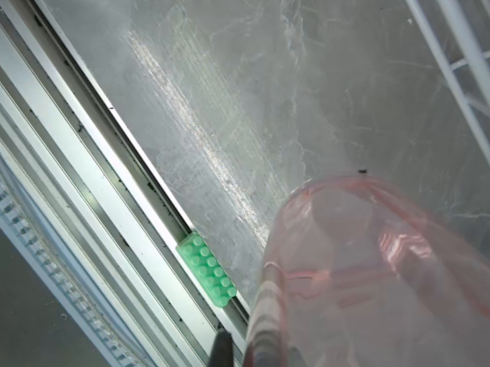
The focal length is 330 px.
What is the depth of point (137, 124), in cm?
24.5
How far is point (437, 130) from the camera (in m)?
0.216
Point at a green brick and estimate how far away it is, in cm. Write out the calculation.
Position in the image: (194, 251)
Opposite edges: (185, 238), (228, 301)
Apparent span = √((228 − 185)² + (301 − 238)²) = 76 px
Real span ≈ 6.0 cm
Distance = focal length × real span ÷ apparent span = 330 × 6.0 ÷ 76 = 26.1 cm
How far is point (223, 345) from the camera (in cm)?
8.7
